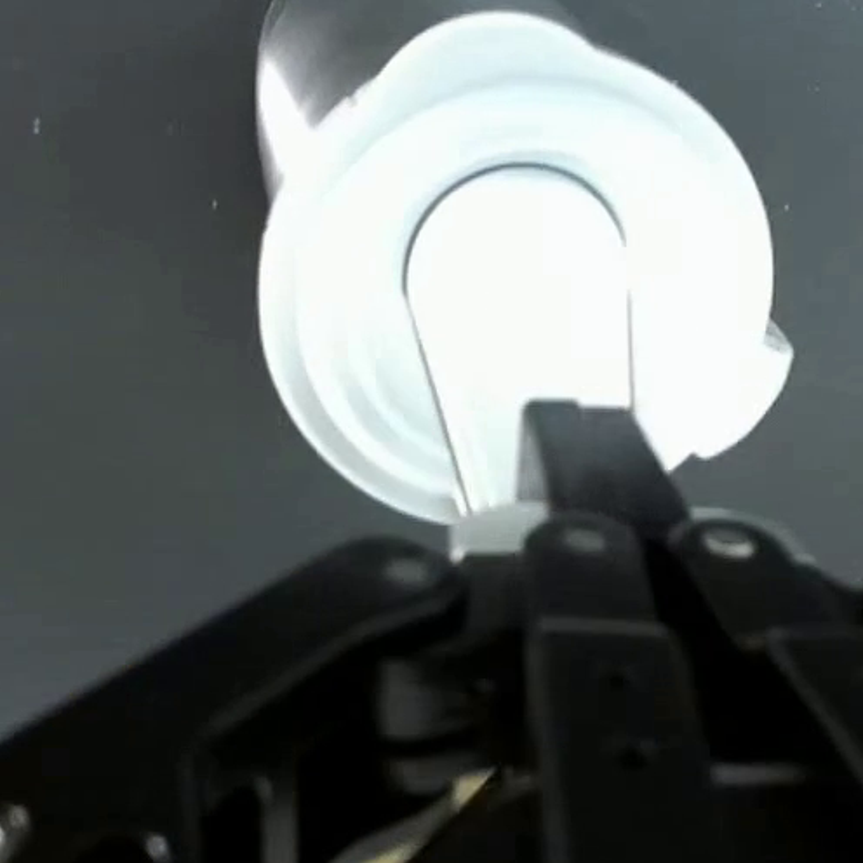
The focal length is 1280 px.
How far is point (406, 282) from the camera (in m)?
0.213
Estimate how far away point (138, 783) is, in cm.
9.2
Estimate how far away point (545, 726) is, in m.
0.093
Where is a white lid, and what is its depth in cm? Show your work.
Position in the image: (498, 94)
Edges: (262, 316), (757, 195)
Size in the image = sqrt((757 - 262)^2 + (316 - 195)^2) = 510 px
True size ≈ 8.4 cm
Depth = focal length * true size / size in the image = 1280 * 8.4 / 510 = 21.1 cm
